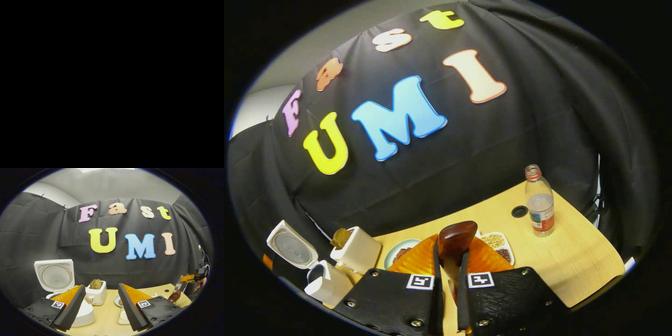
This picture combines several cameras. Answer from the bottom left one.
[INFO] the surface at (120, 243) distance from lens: 85 cm
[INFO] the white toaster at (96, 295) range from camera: 44 cm
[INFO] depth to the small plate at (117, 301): 52 cm
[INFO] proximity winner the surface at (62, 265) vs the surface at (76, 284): the surface at (62, 265)
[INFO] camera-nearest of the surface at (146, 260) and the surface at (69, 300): the surface at (69, 300)
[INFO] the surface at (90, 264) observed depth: 88 cm
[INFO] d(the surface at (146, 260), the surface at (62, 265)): 82 cm
